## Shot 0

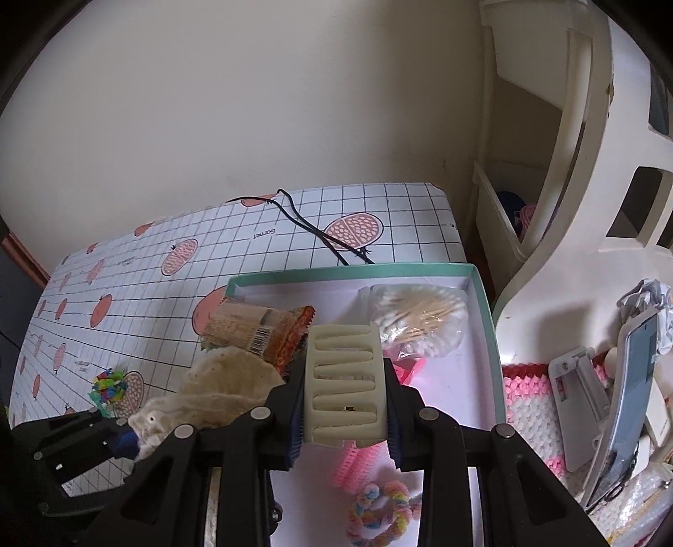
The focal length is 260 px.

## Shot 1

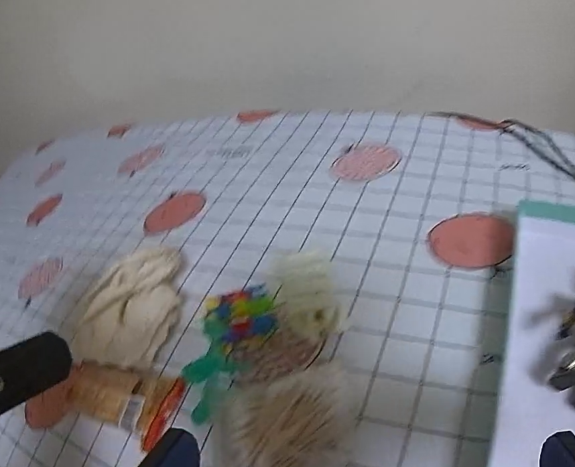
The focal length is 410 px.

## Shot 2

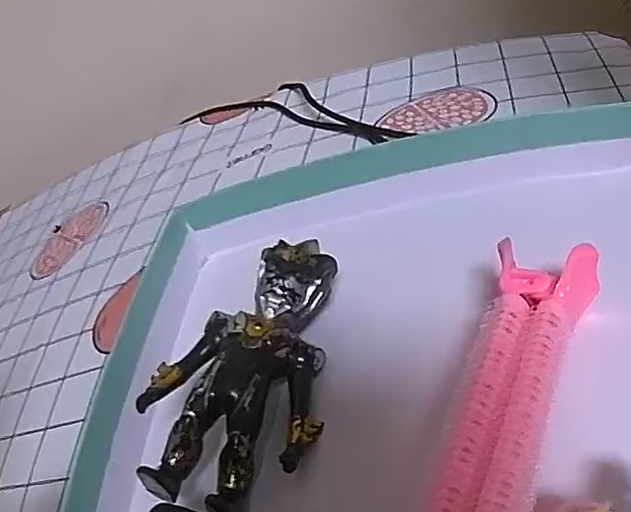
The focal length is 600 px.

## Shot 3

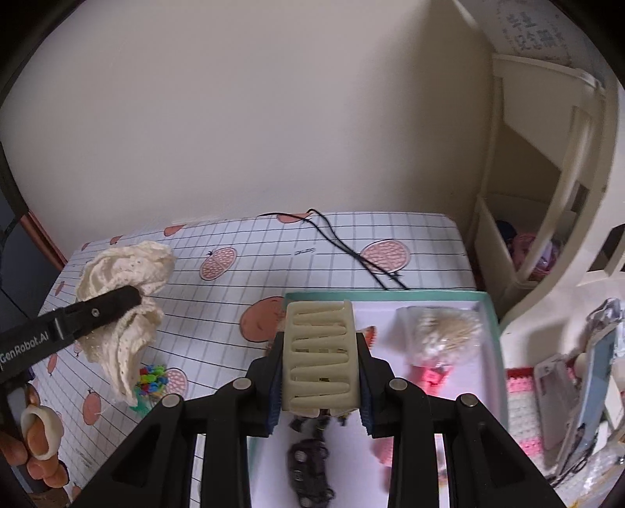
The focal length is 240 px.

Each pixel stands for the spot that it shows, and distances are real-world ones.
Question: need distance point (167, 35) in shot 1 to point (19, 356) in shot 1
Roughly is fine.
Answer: approximately 64 centimeters

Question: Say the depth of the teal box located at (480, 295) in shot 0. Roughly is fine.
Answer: approximately 19 centimeters

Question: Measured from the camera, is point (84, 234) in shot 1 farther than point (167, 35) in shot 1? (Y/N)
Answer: N

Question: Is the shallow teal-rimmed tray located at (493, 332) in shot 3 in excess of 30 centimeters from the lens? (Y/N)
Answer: N

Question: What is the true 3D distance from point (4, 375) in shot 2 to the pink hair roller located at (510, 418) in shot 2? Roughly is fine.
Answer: approximately 30 centimeters

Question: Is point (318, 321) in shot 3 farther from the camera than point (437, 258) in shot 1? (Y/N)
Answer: N

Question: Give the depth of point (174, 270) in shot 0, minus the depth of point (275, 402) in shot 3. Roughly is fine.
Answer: 24 centimeters

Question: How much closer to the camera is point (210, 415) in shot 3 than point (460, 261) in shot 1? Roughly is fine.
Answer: 22 centimeters

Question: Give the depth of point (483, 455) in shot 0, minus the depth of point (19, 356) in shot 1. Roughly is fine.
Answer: -5 centimeters

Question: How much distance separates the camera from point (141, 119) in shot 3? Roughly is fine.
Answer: approximately 34 centimeters

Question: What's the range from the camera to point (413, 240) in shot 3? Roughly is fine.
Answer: approximately 33 centimeters

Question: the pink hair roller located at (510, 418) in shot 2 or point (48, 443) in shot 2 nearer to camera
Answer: the pink hair roller located at (510, 418) in shot 2

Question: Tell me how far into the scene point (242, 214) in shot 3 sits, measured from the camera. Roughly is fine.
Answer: approximately 52 centimeters

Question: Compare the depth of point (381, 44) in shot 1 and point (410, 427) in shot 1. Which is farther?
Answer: point (381, 44) in shot 1

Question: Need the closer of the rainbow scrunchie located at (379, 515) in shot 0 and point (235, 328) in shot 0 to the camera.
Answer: the rainbow scrunchie located at (379, 515) in shot 0

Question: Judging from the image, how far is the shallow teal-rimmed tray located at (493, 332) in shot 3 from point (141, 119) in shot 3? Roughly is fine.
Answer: approximately 71 centimeters

